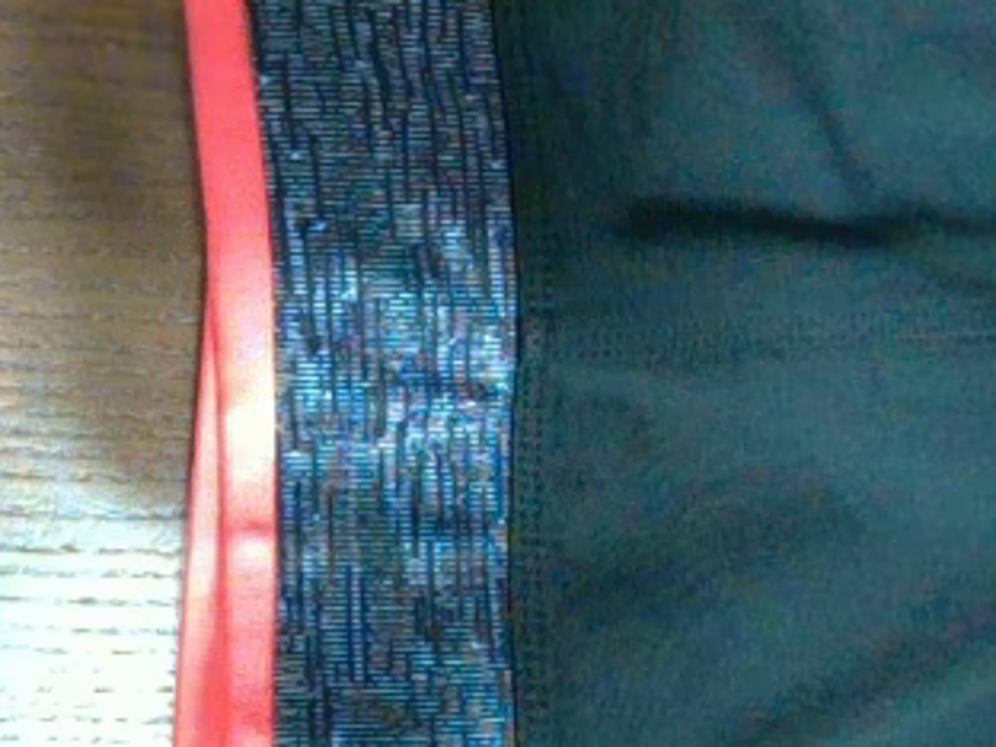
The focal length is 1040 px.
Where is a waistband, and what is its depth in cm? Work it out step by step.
Pixel: (381, 384)
Edge pixels: (282, 480), (508, 475)
Apparent size = √((508 - 282)² + (480 - 475)²) = 226 px
Physical size ≈ 3.8 cm
Distance = focal length × physical size / apparent size = 1040 × 3.8 / 226 = 17.5 cm
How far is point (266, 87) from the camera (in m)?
0.155
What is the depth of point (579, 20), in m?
0.167
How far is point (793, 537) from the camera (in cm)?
19.6
